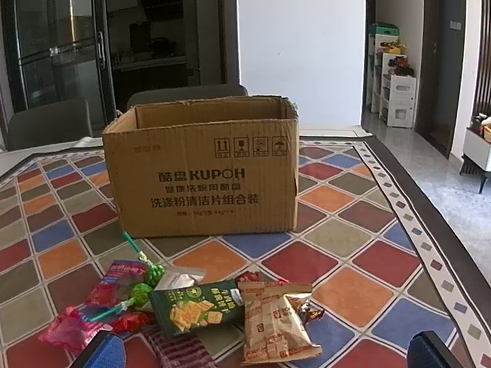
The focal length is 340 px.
Numbering them 1 and 2 from the right in this photo, which gets number 1, the dark striped packet at pixel (187, 359) or the pink packet at pixel (73, 329)? Answer in JSON.
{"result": "the dark striped packet"}
If the camera image is displayed rotated a half-turn, which side, right or left, would the dark striped packet at pixel (187, 359) be on relative to the pink packet at pixel (73, 329)? Answer in JSON.
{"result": "left"}
